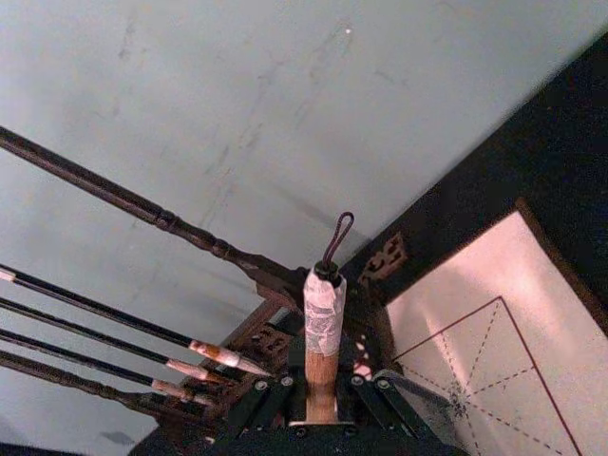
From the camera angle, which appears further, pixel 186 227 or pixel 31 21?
pixel 31 21

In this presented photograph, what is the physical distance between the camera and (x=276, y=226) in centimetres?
41.0

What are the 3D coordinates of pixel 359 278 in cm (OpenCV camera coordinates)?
(6.0, 5.3, 39.0)

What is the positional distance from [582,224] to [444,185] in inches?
5.39

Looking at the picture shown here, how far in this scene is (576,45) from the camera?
29.0cm

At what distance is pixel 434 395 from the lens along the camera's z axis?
0.757 ft

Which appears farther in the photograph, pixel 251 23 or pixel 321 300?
pixel 251 23

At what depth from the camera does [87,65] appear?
0.296 metres

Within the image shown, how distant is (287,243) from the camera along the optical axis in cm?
42.6

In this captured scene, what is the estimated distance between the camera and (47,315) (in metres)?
0.296

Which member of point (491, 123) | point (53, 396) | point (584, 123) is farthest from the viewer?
point (53, 396)

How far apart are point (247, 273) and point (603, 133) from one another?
255 millimetres

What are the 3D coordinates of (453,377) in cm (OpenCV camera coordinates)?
(10.1, 10.0, 24.8)

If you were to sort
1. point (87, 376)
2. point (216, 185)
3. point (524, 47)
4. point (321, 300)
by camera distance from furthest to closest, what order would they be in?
point (87, 376) → point (216, 185) → point (524, 47) → point (321, 300)

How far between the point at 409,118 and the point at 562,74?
12.0 cm

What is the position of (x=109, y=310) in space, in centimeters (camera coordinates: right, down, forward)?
(-14.9, 6.3, 28.8)

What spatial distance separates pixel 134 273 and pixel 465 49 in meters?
0.422

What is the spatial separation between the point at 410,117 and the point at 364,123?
0.041m

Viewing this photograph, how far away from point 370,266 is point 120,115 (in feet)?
0.897

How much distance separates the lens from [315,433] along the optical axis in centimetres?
10.9

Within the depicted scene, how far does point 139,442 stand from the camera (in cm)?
81.6

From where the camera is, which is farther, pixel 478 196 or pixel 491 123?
pixel 491 123

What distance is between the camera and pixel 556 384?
0.196 meters
